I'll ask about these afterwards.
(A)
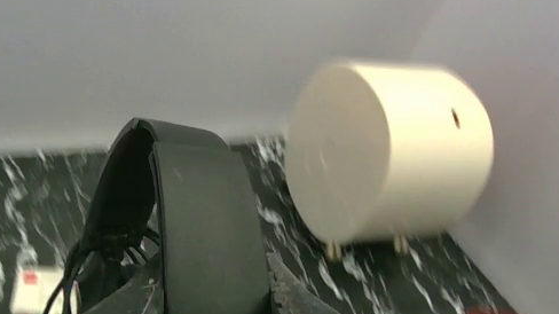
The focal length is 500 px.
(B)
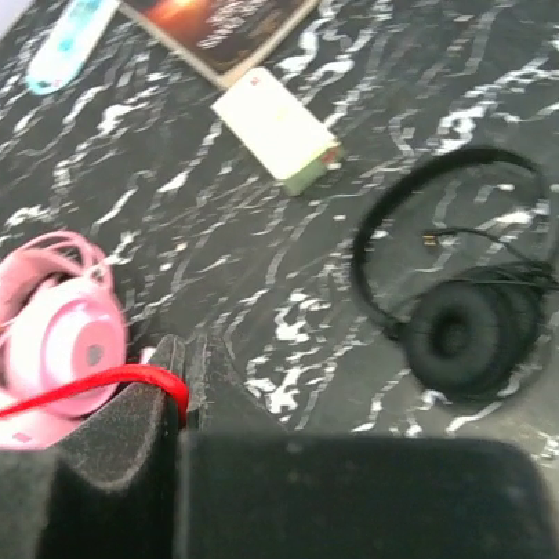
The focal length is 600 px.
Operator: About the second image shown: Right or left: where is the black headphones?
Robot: Right
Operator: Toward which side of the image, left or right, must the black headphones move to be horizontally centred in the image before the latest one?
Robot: Right
